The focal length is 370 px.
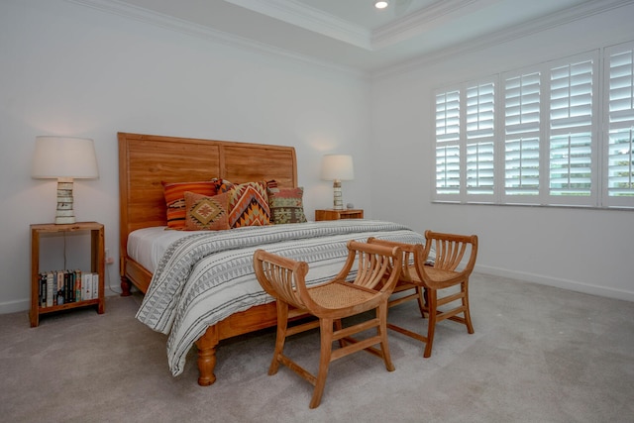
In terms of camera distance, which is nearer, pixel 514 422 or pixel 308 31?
pixel 514 422

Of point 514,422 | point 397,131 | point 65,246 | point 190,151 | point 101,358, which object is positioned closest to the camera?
point 514,422

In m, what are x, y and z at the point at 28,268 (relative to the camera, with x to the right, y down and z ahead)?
(-2.35, 0.47, 3.03)

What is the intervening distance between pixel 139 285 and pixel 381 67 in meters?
4.01

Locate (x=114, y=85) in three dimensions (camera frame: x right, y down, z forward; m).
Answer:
(-1.83, -1.13, 3.35)

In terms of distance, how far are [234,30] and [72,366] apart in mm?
3275

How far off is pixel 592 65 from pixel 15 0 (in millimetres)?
4809

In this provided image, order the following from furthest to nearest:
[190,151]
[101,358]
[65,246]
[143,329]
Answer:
[190,151] > [65,246] > [143,329] > [101,358]

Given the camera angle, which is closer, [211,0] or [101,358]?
[101,358]

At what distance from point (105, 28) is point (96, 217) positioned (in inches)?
65.8

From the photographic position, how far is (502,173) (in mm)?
3930

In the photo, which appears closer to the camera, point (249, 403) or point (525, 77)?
point (249, 403)

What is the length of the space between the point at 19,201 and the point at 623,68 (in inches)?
199

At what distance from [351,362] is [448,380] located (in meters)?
0.52

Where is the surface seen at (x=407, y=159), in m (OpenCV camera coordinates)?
(1.20, -0.68, 4.91)

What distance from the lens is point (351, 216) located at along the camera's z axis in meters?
4.71

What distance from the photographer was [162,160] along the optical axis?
11.7 feet

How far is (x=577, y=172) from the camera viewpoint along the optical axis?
3387 mm

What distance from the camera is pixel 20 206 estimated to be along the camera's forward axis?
2.97 metres

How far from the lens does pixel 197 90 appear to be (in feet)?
12.6

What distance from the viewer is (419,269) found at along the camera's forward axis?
2.08 m

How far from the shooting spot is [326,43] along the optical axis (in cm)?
415

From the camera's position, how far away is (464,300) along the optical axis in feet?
8.02
